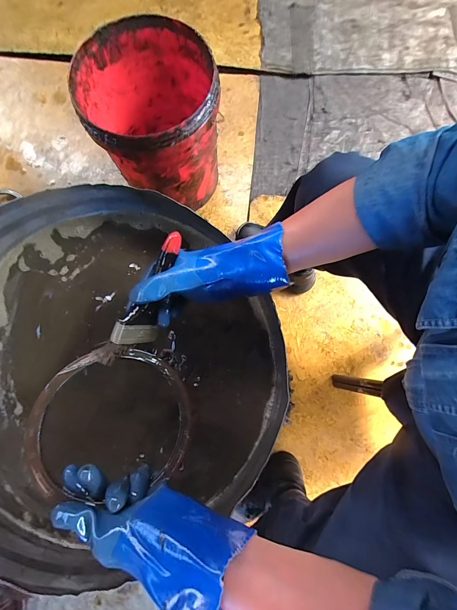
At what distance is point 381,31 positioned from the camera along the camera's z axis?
0.870 m

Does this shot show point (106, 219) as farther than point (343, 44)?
No

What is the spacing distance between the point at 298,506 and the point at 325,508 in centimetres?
3.9

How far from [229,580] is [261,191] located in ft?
2.761

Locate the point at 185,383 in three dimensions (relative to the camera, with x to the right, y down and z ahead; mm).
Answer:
(-72, 131, 476)

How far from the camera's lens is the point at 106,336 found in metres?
0.496

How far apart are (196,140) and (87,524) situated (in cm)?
65.5

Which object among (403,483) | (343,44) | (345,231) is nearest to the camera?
(345,231)

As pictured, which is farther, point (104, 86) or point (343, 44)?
point (343, 44)

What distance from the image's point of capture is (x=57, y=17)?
1025 mm

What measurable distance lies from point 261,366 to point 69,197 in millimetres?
431

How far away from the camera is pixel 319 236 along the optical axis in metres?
0.332

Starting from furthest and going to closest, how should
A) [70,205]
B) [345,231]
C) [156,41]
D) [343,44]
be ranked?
[343,44], [156,41], [70,205], [345,231]

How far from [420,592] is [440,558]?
9.6cm

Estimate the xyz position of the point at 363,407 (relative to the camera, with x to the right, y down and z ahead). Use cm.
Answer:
(35.9, 27.2, 75.7)

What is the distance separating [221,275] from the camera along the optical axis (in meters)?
0.360

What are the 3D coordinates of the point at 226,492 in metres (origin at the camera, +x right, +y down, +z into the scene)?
(-0.004, 0.281, 0.427)

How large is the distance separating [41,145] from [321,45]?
928 millimetres

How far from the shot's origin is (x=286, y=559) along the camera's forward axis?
28.2cm

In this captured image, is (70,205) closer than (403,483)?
No

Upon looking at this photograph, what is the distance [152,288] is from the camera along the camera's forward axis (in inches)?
14.43

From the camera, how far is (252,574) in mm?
266

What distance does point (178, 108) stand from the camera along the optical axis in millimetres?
777
